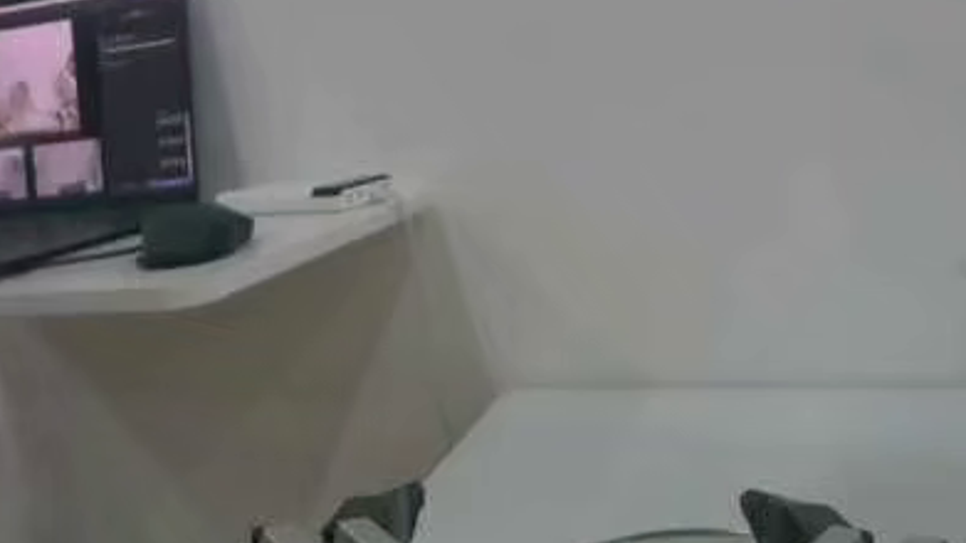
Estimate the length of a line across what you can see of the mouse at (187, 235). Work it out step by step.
Physical size: about 7.4 cm
Edge pixels: (142, 235), (250, 235)
Apparent size = 250 - 142 = 108 px
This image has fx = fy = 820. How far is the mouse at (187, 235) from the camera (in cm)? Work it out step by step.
Distance from the camera = focal length * physical size / apparent size = 820 * 7.4 / 108 = 56.2 cm
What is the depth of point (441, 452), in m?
0.888
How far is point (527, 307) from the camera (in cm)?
81.9
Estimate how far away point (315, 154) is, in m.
0.847
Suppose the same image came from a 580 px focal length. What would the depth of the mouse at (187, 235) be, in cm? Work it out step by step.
Distance from the camera = focal length * physical size / apparent size = 580 * 7.4 / 108 = 39.7 cm
